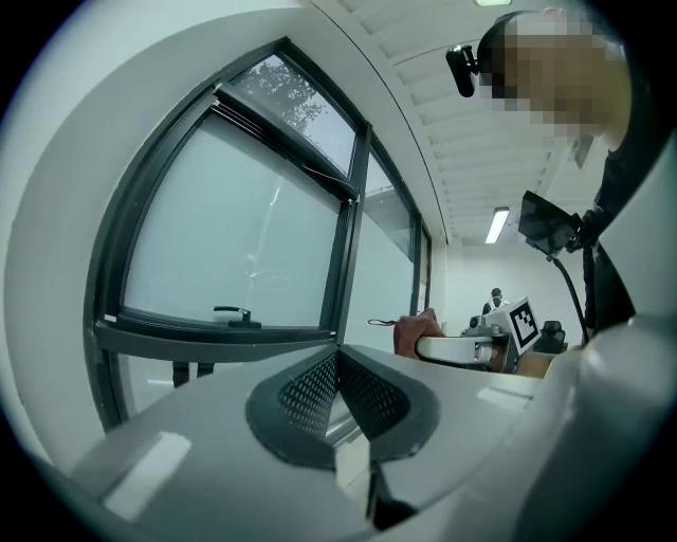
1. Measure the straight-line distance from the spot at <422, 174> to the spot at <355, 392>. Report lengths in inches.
89.7 inches
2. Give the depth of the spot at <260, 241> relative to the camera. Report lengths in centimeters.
58.7 centimeters
